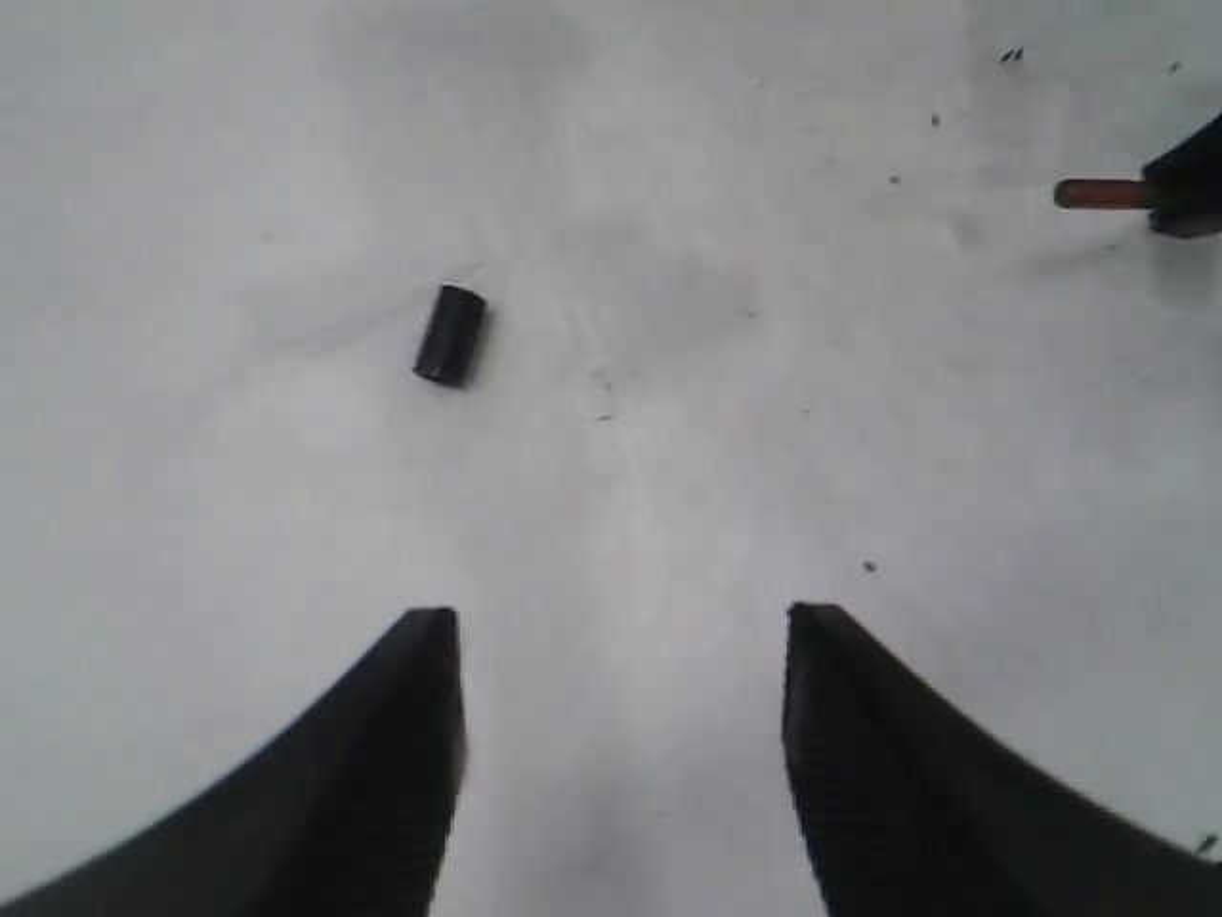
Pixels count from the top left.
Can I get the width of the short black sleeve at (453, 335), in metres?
0.020 metres
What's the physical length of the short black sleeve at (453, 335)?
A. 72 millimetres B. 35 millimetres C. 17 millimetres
B. 35 millimetres
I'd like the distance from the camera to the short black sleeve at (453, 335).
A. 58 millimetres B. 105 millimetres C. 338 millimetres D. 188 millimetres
C. 338 millimetres
